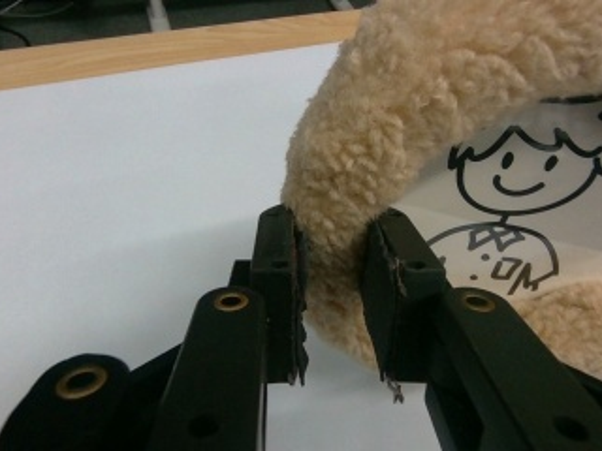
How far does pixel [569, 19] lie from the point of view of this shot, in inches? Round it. 3
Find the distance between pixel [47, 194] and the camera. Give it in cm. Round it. 23
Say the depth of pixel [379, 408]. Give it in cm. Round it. 18
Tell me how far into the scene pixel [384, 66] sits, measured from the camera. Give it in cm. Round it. 9
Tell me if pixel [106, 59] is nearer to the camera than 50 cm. Yep
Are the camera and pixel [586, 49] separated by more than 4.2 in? Nope
